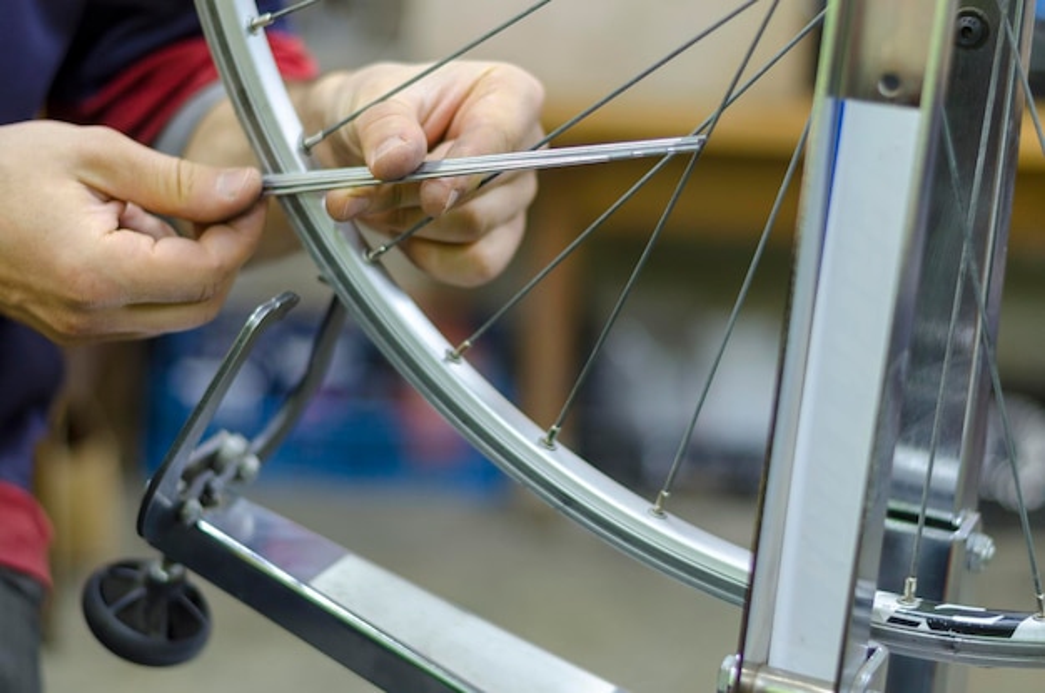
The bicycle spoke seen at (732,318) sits 83.2 cm from the camera.
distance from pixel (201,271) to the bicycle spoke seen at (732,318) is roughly 22.2 cm
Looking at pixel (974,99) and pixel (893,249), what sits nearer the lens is pixel (893,249).
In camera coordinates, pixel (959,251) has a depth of 82.9 cm.
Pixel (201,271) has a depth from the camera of 86.4 cm.
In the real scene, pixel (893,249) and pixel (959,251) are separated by 17.5 cm, point to point.
